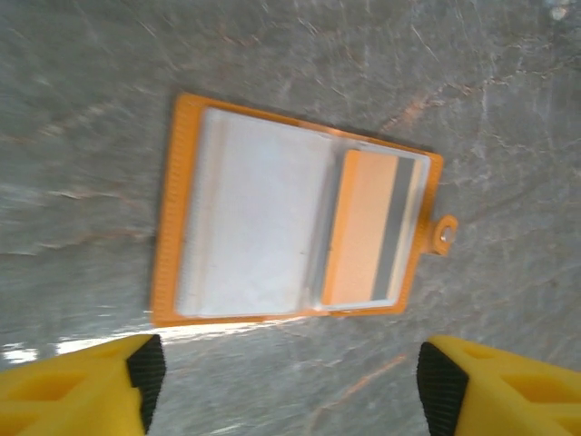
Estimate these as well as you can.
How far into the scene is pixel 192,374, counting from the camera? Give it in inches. ~7.2 in
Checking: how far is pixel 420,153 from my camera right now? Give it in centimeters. ~20.8 cm
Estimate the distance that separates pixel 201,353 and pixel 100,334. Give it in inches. ~2.0 in
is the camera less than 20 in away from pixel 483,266 yes
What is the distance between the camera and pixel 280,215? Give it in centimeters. ~17.5 cm
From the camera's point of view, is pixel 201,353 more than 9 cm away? yes
